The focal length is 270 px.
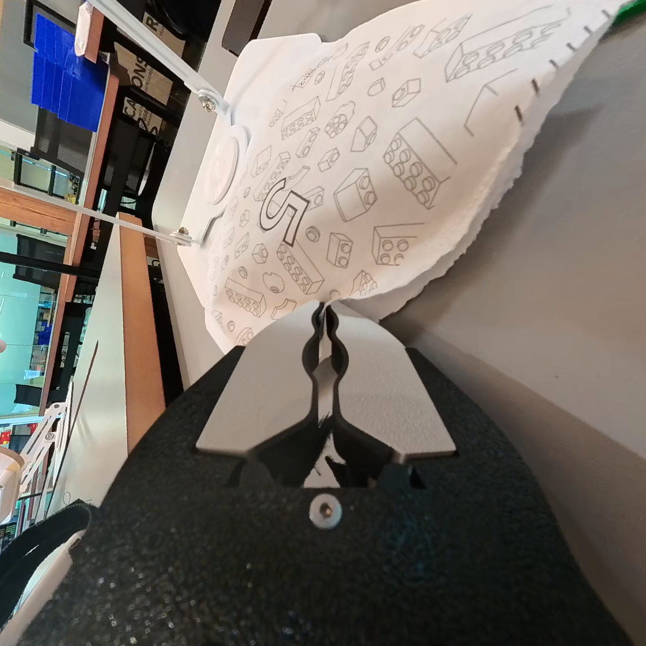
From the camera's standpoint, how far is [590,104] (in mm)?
83

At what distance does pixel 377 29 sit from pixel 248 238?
0.374ft

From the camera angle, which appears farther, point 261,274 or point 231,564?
point 261,274

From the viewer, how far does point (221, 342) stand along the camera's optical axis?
0.18m

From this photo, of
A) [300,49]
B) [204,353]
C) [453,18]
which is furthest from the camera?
[204,353]

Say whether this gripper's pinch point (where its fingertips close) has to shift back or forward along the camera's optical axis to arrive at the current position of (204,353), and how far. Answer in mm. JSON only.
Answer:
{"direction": "forward", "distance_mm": 111}

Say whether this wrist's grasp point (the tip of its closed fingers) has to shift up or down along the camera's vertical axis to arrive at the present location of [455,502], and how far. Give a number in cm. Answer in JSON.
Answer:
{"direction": "down", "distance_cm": 4.5}

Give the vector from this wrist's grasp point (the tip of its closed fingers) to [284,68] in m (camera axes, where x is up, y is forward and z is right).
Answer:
(0.187, 0.065, -0.030)

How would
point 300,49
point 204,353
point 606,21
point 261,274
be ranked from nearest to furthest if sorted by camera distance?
point 606,21, point 261,274, point 300,49, point 204,353

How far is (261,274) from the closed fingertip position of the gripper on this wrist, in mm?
39

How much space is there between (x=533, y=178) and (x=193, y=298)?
28.9 cm

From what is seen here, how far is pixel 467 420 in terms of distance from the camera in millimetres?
71

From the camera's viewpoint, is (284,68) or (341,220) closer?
(341,220)

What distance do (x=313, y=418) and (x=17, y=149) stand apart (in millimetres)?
4074

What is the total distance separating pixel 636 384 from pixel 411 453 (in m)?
0.06

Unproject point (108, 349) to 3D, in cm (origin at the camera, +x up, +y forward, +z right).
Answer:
(-3.3, 34.5, -27.3)

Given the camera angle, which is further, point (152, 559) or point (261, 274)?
point (261, 274)

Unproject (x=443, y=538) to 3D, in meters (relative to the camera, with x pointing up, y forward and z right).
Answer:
(-0.037, 0.046, 0.021)

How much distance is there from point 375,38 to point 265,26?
205mm

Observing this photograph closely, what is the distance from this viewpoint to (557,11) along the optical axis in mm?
73

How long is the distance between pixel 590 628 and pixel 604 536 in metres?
0.05

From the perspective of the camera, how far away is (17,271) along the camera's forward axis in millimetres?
2354

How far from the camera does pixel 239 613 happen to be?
3.9 cm

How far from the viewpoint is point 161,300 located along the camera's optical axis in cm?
38.5

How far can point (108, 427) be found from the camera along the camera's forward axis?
284 mm

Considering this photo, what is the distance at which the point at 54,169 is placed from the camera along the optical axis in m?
2.72

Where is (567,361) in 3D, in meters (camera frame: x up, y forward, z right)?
(-0.011, 0.080, 0.072)
